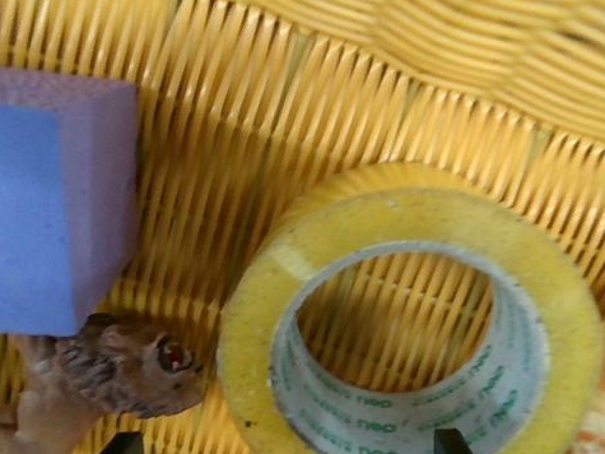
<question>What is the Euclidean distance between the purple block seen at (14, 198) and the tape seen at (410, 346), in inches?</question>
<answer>5.6 inches</answer>
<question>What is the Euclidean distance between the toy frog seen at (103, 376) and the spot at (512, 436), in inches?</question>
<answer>5.5 inches</answer>
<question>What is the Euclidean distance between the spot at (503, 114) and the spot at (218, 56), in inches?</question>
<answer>3.8 inches</answer>
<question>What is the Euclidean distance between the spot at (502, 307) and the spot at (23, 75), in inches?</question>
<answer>6.9 inches</answer>
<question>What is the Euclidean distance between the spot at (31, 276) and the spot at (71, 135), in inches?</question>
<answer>1.5 inches</answer>
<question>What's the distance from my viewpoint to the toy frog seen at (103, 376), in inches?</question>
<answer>6.8 inches</answer>
